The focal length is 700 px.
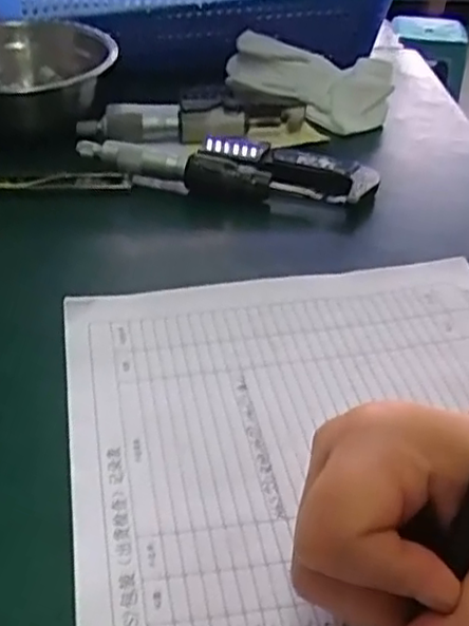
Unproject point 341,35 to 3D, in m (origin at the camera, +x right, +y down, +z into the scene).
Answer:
(0.081, -0.209, 0.554)

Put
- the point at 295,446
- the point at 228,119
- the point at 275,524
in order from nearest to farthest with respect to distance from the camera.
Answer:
1. the point at 275,524
2. the point at 295,446
3. the point at 228,119

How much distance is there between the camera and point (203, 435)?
0.28 metres

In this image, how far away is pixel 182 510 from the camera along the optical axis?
0.25 m

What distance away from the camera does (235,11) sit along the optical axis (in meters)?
0.53

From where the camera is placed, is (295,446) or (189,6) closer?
(295,446)

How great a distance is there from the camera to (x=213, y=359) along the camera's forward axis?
0.32m

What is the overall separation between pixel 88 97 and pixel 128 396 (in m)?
0.28

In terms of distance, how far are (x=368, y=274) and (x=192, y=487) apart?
0.527 ft

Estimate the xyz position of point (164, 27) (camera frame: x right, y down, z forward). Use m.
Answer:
(-0.051, -0.205, 0.526)

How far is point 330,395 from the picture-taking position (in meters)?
0.30

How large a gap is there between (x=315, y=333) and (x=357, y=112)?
0.24 meters

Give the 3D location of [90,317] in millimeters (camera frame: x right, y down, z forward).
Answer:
(-69, 3, 333)

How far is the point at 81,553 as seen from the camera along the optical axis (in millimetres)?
234

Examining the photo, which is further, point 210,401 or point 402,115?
point 402,115

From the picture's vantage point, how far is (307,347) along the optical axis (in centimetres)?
32.3

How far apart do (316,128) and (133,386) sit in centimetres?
28.4

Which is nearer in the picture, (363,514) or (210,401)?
(363,514)

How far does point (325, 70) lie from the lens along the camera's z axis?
52.5cm

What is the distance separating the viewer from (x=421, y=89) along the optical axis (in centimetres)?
56.4

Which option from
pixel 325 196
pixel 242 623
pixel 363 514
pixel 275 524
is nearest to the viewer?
pixel 363 514

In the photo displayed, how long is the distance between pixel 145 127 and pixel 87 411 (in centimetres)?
24.4

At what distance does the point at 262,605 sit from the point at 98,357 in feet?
0.45
